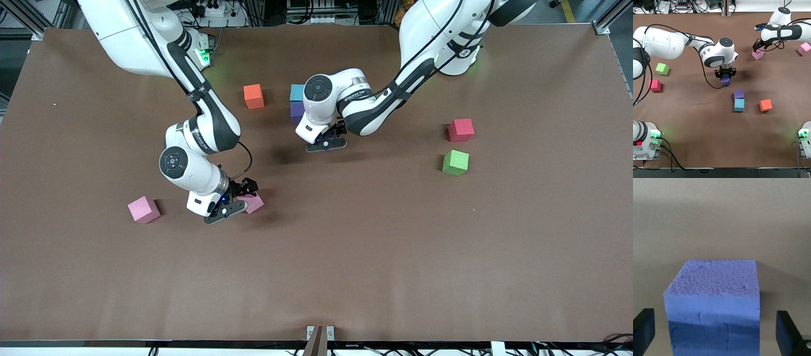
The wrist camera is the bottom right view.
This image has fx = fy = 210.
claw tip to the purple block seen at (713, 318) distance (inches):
1.8
